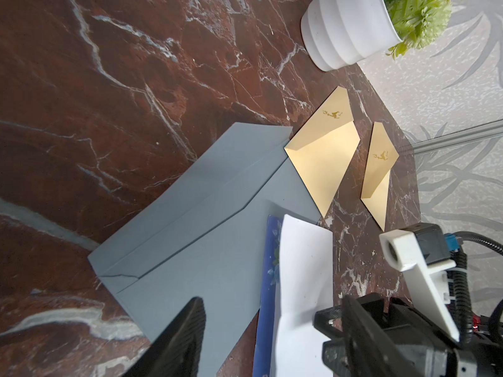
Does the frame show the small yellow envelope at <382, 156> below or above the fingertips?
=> above
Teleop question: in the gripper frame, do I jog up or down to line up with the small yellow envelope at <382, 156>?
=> down
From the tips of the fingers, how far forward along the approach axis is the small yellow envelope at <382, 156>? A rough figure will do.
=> roughly 36 cm
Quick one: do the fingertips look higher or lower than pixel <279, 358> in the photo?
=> higher
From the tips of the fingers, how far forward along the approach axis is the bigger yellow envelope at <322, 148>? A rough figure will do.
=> roughly 25 cm
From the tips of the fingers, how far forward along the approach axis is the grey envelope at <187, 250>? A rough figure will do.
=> roughly 6 cm
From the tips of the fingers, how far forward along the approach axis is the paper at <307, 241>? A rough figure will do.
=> roughly 14 cm
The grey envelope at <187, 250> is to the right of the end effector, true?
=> no
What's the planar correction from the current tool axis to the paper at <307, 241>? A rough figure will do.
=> 4 cm right, 9 cm down
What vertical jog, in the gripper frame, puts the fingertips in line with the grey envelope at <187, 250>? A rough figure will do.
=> 3 cm down
